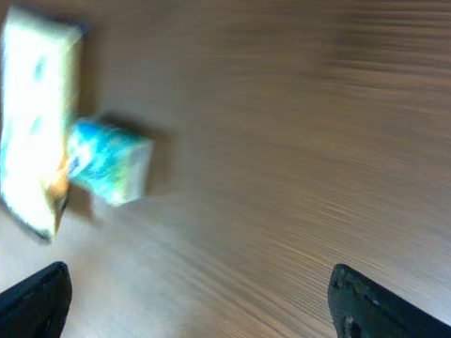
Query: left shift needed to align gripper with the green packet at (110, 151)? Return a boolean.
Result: True
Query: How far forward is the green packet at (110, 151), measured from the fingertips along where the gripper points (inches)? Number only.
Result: 6.1
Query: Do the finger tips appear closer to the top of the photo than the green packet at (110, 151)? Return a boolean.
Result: False
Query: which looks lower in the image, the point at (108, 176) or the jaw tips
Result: The jaw tips
